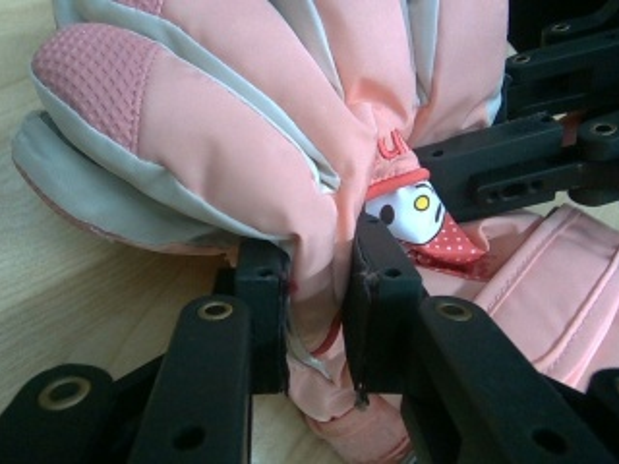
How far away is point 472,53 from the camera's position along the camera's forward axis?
9.1 cm

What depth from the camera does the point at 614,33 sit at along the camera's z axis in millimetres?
134

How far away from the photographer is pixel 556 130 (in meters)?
0.105

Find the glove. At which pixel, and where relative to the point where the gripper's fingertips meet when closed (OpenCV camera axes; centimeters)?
(248, 126), offset (-1.0, -2.6, -4.0)

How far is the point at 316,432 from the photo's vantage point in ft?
0.438

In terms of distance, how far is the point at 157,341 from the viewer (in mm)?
122

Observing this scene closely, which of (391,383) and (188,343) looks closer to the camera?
(188,343)

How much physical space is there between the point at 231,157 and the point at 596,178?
0.289 feet

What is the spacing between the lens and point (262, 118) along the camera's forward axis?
76 mm

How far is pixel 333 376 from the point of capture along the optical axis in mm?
98

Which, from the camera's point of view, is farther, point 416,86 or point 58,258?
point 58,258

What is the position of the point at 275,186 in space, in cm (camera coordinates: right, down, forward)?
(-0.6, -0.8, 7.6)

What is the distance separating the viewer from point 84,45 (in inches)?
2.60

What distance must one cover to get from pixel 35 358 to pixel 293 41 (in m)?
0.101

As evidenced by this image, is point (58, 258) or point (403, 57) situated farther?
point (58, 258)

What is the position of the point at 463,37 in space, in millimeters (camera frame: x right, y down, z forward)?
(31, -39, 88)

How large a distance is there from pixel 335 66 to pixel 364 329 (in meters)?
0.051

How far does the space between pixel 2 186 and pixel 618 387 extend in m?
0.145
